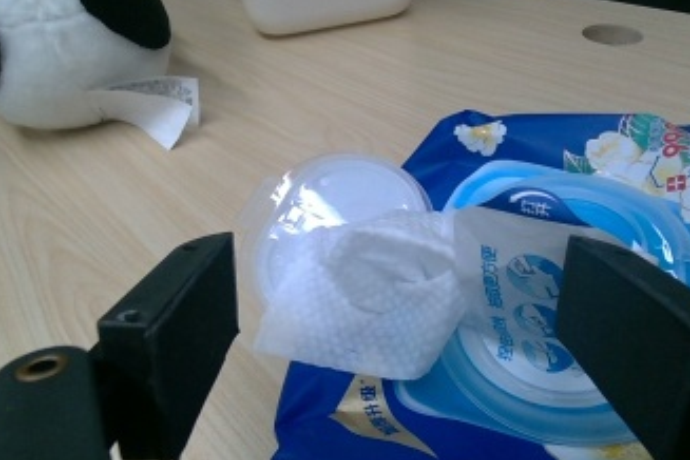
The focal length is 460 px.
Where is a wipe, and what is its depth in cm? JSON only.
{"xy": [366, 302], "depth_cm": 14.6}
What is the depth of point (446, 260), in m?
0.13
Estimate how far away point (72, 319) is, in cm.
21.4
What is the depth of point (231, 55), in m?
0.43
